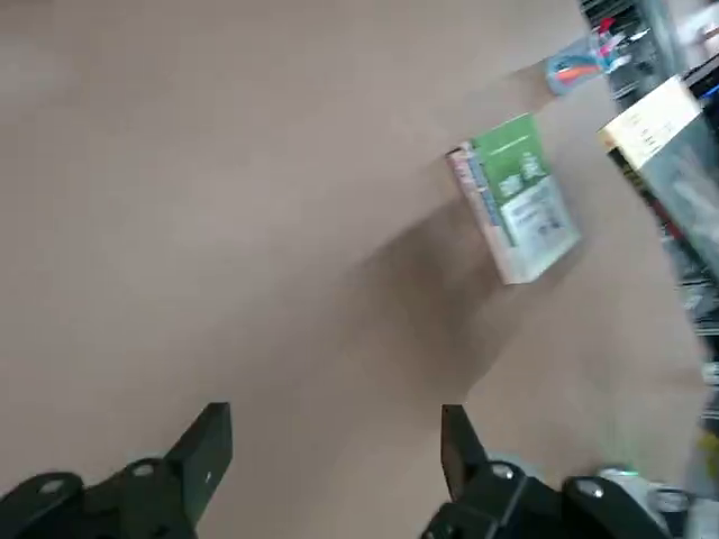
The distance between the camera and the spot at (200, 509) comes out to 4.6in.
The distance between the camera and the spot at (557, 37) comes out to 37.2in.
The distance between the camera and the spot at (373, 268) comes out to 21.6in.
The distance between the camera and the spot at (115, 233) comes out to 15.1in.
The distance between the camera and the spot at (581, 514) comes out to 3.5in.
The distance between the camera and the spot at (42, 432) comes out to 13.1in.
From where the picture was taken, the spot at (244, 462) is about 16.5in away.
